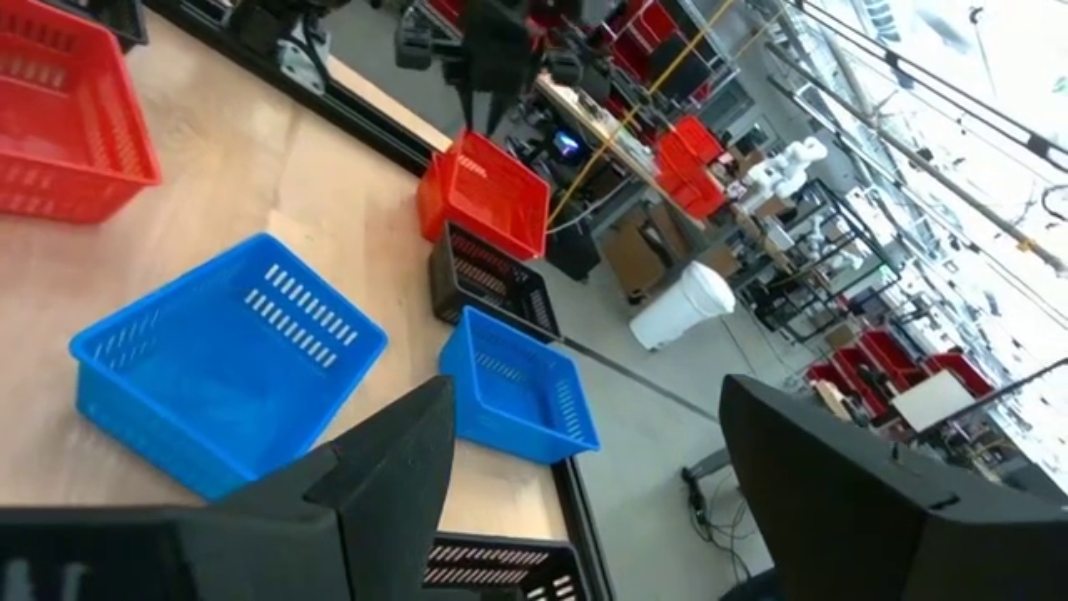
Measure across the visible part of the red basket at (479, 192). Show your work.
True span: about 17.2 cm
Edge pixels: (421, 180), (547, 206)
Apparent span = sqrt((547 - 421)^2 + (206 - 180)^2) = 129 px
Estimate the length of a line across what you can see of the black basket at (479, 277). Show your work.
True span: about 16.2 cm
Edge pixels: (429, 261), (559, 333)
Apparent span = sqrt((559 - 429)^2 + (333 - 261)^2) = 149 px
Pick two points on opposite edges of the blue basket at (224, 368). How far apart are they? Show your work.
True span: about 14.8 cm
Edge pixels: (140, 452), (303, 262)
Apparent span = sqrt((303 - 140)^2 + (452 - 262)^2) = 250 px
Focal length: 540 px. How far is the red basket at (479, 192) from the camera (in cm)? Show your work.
Depth = focal length * true span / apparent span = 540 * 17.2 / 129 = 72.0 cm
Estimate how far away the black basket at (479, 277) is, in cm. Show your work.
Depth = focal length * true span / apparent span = 540 * 16.2 / 149 = 58.7 cm
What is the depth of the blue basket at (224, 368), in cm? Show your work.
Depth = focal length * true span / apparent span = 540 * 14.8 / 250 = 32.0 cm
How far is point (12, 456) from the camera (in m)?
0.24
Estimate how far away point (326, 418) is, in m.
0.31
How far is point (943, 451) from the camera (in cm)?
240.0
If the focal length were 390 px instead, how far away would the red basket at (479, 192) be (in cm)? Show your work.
Depth = focal length * true span / apparent span = 390 * 17.2 / 129 = 52.0 cm
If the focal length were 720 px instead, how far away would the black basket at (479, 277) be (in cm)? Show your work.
Depth = focal length * true span / apparent span = 720 * 16.2 / 149 = 78.3 cm
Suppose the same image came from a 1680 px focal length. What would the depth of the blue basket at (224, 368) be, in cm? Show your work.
Depth = focal length * true span / apparent span = 1680 * 14.8 / 250 = 99.5 cm
